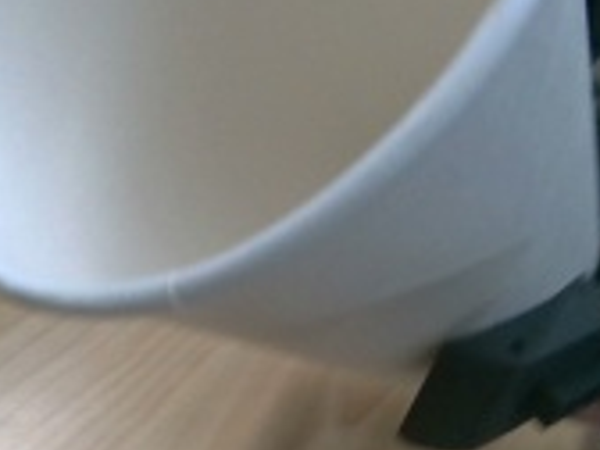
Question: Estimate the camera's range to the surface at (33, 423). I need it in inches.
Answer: roughly 8.9 in

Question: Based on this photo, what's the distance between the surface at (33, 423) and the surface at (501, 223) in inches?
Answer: roughly 7.0 in

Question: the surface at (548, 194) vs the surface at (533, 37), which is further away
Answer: the surface at (548, 194)

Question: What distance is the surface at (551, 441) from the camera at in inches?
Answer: roughly 13.0 in

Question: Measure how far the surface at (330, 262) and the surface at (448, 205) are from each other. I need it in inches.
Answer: roughly 0.5 in

